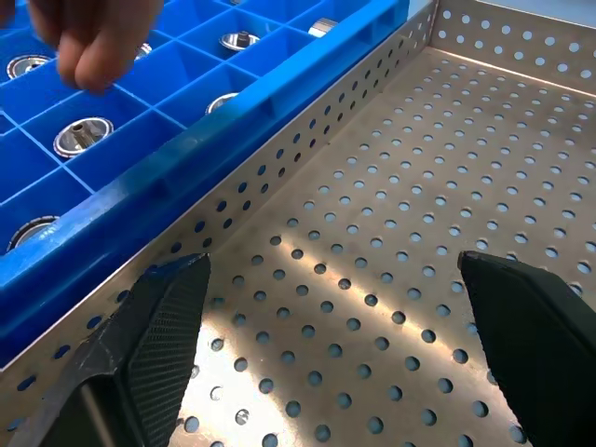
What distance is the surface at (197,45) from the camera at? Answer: Around 28.0 centimetres.
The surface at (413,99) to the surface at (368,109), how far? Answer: Around 3.8 centimetres.
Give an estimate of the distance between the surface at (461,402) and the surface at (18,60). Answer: Around 35.7 centimetres.
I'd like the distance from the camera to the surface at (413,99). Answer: Around 28.1 centimetres.
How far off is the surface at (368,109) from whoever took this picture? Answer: Around 27.6 centimetres.
